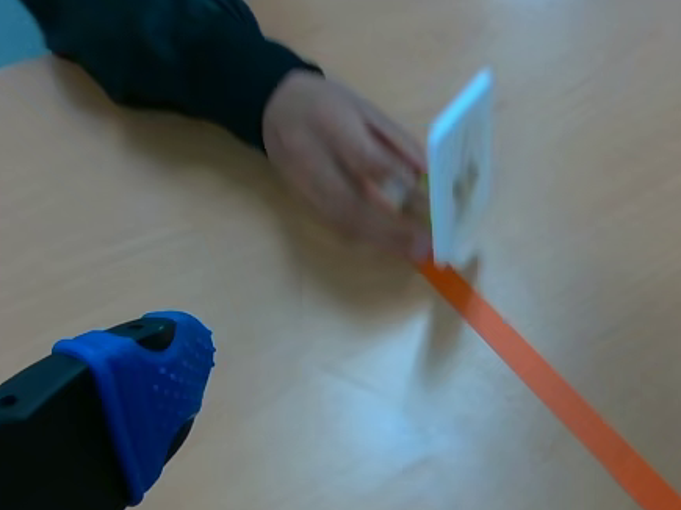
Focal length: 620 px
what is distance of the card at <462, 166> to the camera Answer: It's 13.0 in away.
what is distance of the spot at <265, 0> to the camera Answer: It's 24.5 in away.
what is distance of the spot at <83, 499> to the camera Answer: It's 3.3 in away.
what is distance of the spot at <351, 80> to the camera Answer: It's 20.8 in away.
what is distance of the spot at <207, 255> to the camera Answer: It's 16.0 in away.
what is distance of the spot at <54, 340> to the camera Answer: It's 14.5 in away.
